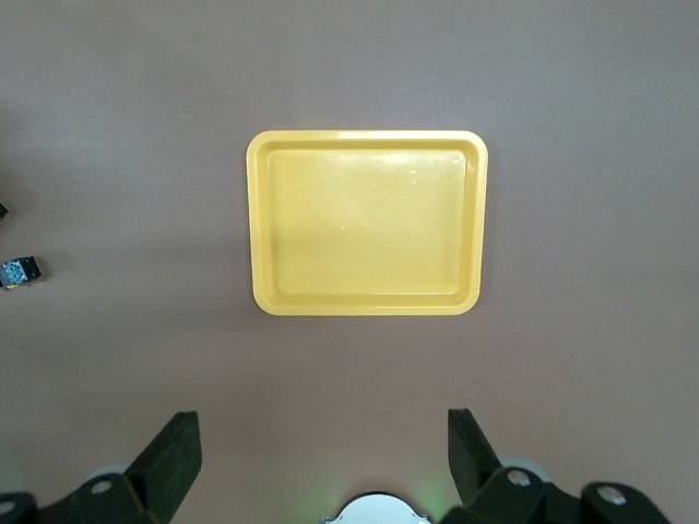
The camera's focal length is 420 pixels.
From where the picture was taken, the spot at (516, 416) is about 691mm away.
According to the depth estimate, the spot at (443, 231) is 631mm from the camera.
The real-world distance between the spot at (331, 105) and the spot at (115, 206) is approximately 354mm.
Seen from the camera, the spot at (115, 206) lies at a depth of 626mm.
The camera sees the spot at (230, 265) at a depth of 643mm.
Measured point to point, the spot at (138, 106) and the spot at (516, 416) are 750mm apart.
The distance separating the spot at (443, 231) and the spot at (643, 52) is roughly 358mm.
